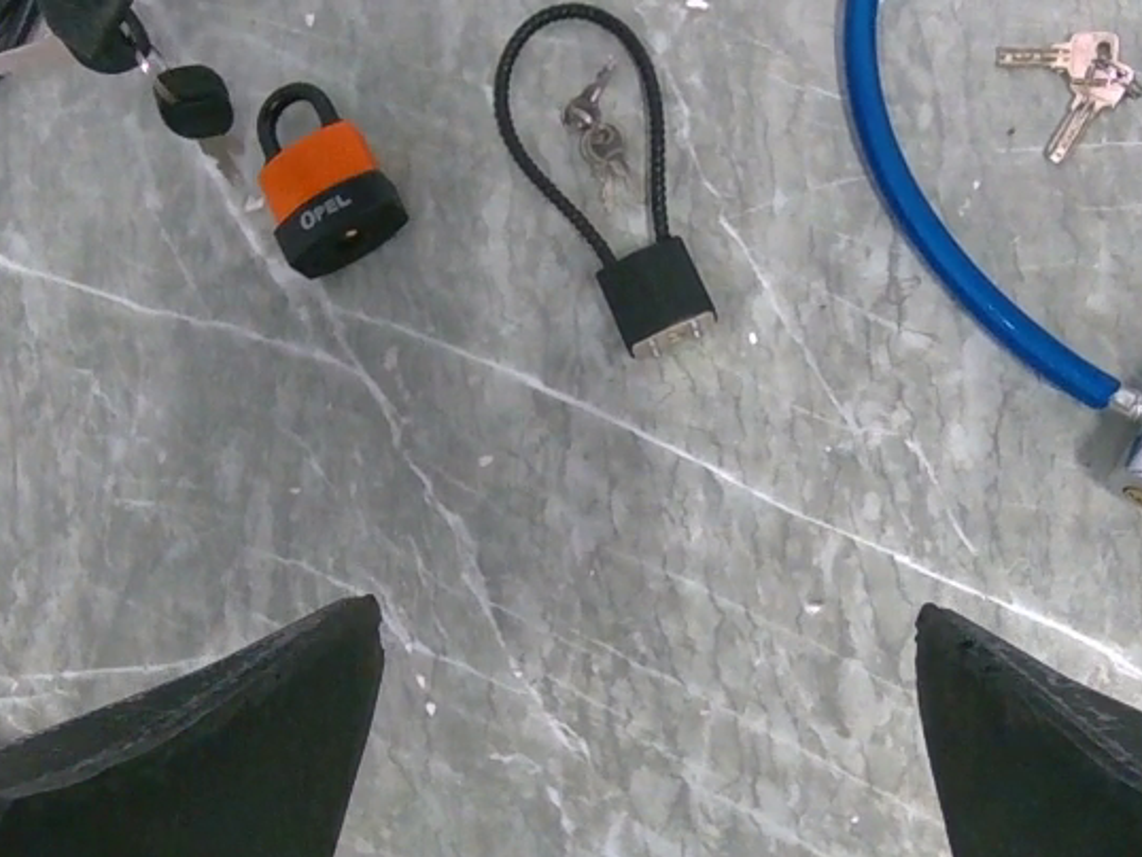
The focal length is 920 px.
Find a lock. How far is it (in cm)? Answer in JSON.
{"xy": [332, 196], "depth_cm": 32.8}
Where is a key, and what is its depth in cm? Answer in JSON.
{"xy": [213, 107], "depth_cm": 33.6}
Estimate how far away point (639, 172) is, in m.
0.34
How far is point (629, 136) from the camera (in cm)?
34.2
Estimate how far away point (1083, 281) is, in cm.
32.1
